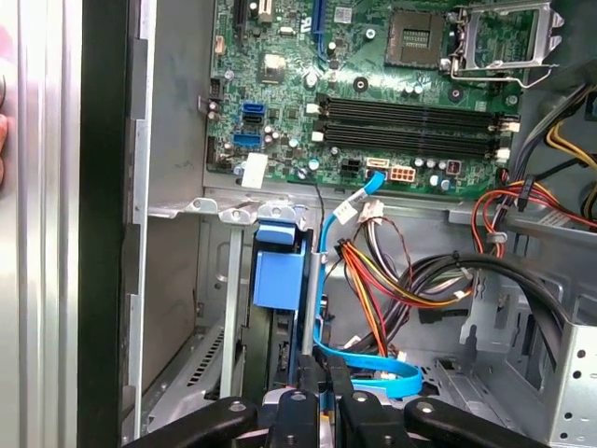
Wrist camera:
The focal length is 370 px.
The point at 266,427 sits 10 centimeters from the camera.
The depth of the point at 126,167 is 15 centimeters.
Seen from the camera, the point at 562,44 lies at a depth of 25 centimeters.
